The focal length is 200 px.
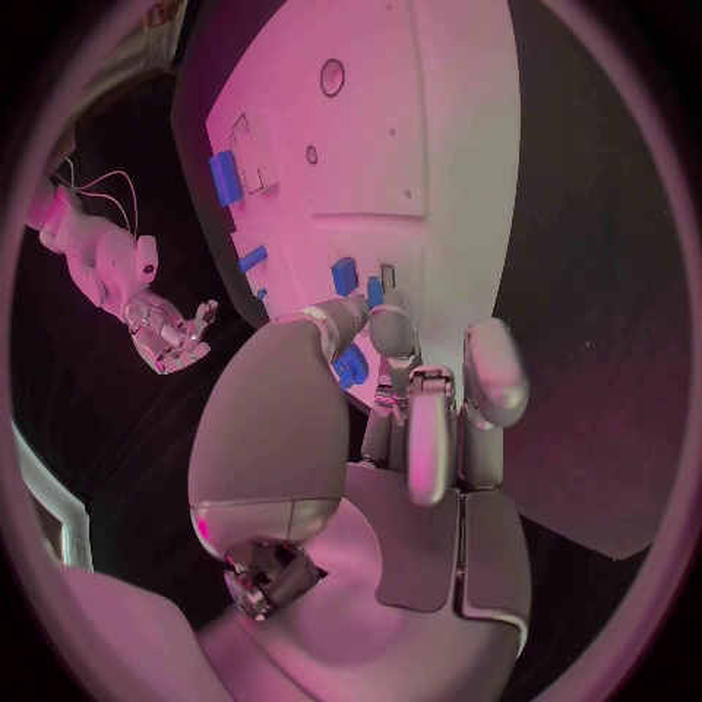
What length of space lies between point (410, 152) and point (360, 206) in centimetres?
4.8

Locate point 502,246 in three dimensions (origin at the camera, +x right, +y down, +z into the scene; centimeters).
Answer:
(8.5, -4.8, 9.0)

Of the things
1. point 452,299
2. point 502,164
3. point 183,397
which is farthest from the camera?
point 183,397

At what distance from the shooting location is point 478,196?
0.277 ft

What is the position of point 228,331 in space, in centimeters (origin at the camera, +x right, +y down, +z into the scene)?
(-71.2, -9.3, 100.8)

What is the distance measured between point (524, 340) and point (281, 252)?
0.262 meters

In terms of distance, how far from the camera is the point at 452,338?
0.492 ft

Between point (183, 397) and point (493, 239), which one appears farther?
point (183, 397)

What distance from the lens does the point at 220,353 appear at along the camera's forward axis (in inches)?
39.28

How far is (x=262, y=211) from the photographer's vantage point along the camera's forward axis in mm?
216

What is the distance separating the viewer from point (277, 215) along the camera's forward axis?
0.203 metres

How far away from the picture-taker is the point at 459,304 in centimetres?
13.0

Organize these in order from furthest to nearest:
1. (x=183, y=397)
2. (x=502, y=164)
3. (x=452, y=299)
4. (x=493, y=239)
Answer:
(x=183, y=397) > (x=452, y=299) > (x=493, y=239) > (x=502, y=164)

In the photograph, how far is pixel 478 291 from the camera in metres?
0.115

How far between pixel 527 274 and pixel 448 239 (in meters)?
0.052

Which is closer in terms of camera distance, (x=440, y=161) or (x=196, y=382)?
(x=440, y=161)

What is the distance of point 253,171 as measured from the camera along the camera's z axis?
0.158 metres

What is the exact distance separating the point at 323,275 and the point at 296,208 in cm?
6.4

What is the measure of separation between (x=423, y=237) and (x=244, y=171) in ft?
0.661

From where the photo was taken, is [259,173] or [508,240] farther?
[259,173]

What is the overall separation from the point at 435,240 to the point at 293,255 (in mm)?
171

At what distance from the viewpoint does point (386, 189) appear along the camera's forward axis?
111 mm

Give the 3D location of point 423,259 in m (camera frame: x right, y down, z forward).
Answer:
(0.048, -0.051, 0.129)
